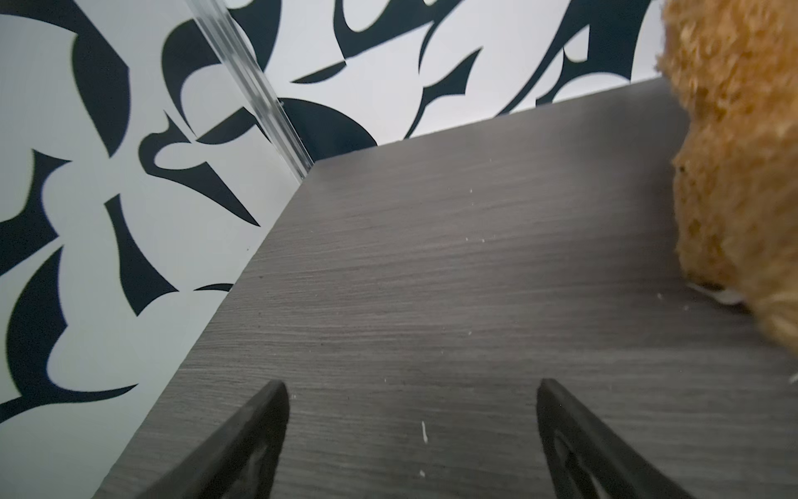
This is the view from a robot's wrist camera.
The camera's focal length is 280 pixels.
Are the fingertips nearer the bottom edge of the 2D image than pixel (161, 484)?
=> no
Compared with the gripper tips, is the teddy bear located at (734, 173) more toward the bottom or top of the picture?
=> top
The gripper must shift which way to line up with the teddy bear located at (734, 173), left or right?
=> right
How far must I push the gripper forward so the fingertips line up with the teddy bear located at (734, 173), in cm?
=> 6.3
